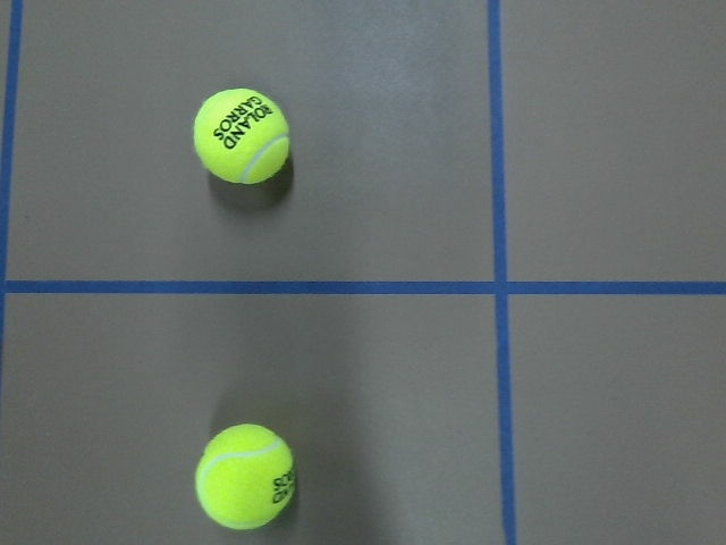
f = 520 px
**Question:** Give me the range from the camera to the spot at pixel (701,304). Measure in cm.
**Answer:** 40.0

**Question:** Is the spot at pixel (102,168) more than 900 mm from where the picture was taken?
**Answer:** No.

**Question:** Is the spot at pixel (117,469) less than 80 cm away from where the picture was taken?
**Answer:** Yes.

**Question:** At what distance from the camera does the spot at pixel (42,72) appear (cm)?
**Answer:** 43.8

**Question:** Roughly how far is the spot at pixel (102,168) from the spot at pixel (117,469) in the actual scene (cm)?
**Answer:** 24.1

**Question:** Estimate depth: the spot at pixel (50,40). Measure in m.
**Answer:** 0.440

